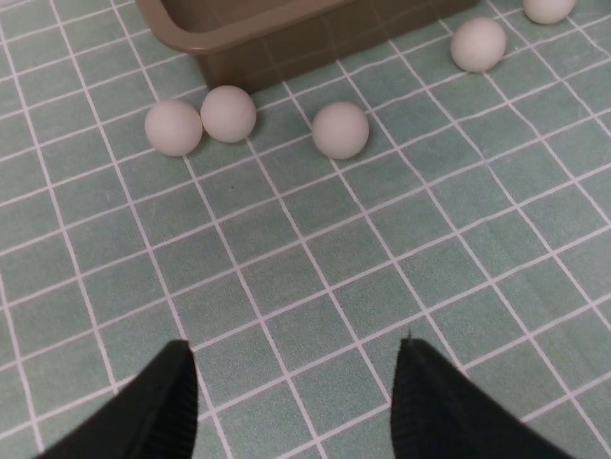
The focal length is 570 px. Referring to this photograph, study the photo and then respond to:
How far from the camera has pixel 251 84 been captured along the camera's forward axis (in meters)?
0.435

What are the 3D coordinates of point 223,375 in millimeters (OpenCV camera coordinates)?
(-49, 87, 341)

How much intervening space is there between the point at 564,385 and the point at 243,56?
0.289 m

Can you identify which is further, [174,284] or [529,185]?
[529,185]

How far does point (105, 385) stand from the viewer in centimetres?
33.7

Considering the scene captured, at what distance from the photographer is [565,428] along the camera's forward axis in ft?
1.084

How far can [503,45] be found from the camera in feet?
1.442

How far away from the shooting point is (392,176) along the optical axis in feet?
1.351

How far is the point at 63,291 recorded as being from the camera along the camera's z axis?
0.366 m

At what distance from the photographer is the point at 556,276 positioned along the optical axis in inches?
14.79

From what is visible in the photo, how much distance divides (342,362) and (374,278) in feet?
0.196

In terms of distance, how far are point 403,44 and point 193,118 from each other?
0.617ft

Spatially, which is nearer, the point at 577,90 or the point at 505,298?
the point at 505,298

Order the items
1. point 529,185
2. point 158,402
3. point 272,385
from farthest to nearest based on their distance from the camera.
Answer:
point 529,185 → point 272,385 → point 158,402

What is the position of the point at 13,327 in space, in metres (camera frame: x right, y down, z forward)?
(-0.183, 0.061, 0.354)

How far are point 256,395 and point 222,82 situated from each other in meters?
0.222

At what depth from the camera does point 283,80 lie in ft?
1.483

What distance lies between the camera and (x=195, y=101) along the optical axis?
0.445 m

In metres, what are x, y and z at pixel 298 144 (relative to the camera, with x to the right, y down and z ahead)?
(-0.005, -0.063, 0.425)

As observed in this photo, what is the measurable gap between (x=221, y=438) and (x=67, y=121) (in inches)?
10.51

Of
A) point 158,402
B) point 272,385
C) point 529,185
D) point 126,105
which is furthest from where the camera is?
point 126,105

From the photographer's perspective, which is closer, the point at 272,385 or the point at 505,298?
the point at 272,385

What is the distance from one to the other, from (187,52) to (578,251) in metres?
0.280
